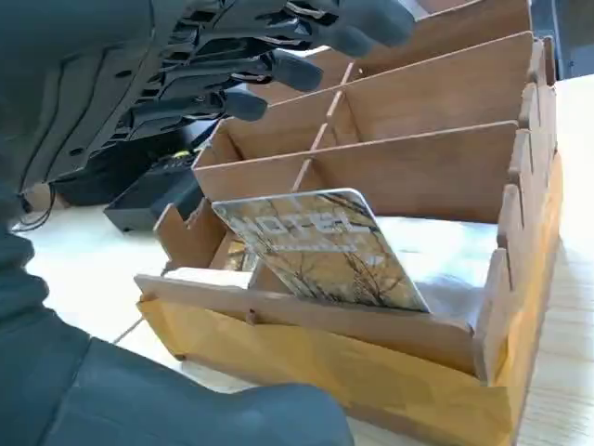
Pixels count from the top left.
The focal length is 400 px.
Question: In this picture, how far from the camera is the point at 249,284 in cm? A rough figure will do. Don't use digits.
Answer: eighteen centimetres

Question: Tell me how far it is between the point at 533,122 and the point at 282,244. Use cm. A rough figure will do. Don't use digits.
Answer: eleven centimetres

Question: Estimate the camera's range to the point at 487,362. Use cm. A rough figure will do. Don't use digits.
Answer: eleven centimetres

Question: What's the range from the camera to the point at 332,219 in cm? A rough figure will do. Don't use digits.
Answer: eleven centimetres

Question: Which one is closer to the lens, the point at 533,122 or the point at 351,269, in this image?
Answer: the point at 351,269

